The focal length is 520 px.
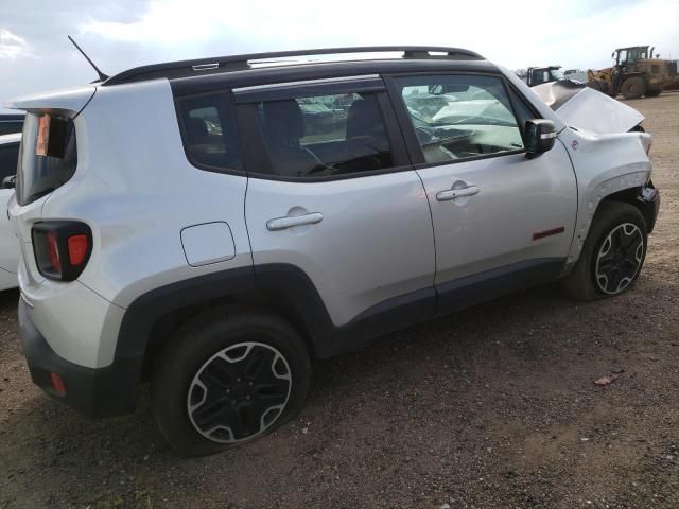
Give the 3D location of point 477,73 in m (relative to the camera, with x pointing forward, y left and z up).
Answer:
(3.17, -0.84, 1.10)

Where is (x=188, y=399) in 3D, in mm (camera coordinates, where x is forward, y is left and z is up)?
(2342, 680, -651)

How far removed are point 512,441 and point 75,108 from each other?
8.04ft

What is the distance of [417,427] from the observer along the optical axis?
2633mm

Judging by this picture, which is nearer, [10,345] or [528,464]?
[528,464]

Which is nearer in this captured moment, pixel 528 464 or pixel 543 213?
pixel 528 464

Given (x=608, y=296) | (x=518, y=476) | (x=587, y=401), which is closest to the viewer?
(x=518, y=476)

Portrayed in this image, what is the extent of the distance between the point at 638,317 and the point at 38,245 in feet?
11.9

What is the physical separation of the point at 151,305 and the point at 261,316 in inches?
20.6

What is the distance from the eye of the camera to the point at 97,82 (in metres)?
2.48

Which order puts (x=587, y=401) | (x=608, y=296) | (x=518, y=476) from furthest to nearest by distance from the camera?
(x=608, y=296) → (x=587, y=401) → (x=518, y=476)

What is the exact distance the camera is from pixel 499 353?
327 centimetres

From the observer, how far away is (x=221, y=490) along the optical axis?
234 cm

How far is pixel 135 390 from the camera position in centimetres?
226

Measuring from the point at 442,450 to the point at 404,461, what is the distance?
197mm

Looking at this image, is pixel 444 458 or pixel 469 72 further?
pixel 469 72

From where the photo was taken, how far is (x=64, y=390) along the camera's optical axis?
2.24 m

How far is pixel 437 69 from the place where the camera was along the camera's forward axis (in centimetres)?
302

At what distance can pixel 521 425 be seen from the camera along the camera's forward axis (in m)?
2.58

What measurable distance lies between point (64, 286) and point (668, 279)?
165 inches

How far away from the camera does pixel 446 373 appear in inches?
122

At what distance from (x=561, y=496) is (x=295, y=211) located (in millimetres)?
1657

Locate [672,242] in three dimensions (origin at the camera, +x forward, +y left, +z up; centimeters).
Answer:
(492, -314, 12)
